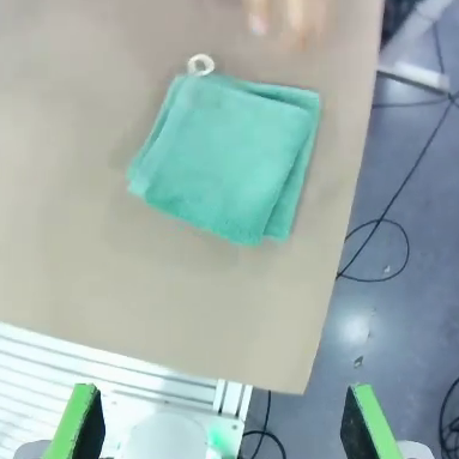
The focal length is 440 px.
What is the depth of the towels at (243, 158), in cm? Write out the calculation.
Real size ≈ 19.2 cm
Endpoints: (151, 130), (305, 177)
Apparent size = √((305 − 151)² + (177 − 130)²) = 161 px
Distance from the camera = focal length × real size ÷ apparent size = 440 × 19.2 ÷ 161 = 52.5 cm
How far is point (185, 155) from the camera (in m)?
0.489
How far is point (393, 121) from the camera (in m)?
1.370
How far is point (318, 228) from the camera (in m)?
0.543
